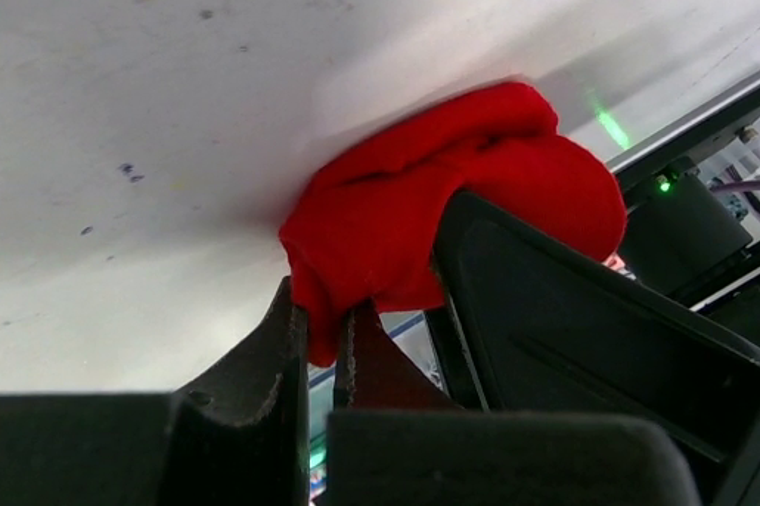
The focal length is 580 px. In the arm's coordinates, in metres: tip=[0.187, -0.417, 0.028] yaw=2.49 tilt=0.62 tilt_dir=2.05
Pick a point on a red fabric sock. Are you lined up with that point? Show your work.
Red fabric sock: pixel (356, 235)
Going straight down, the gripper lands at: (295, 232)
Error right in the image ≈ 0.007 m
Error up in the image ≈ 0.028 m
Image right, in the arm's axes = (cos(yaw), sin(yaw)) = (cos(2.49), sin(2.49)) = (-0.795, 0.606)
Image up, in the arm's axes = (-sin(yaw), cos(yaw)) = (-0.606, -0.795)
Move = error right × image right + error up × image up = 0.007 × (-0.795, 0.606) + 0.028 × (-0.606, -0.795) = (-0.023, -0.018) m
Goal = tip + move = (0.187, -0.417) + (-0.023, -0.018) = (0.164, -0.435) m
Length of the move = √((-0.023)² + (-0.018)²) = 0.029 m
Lined up (within 0.02 m)? 0.029 ≥ 0.02, so no
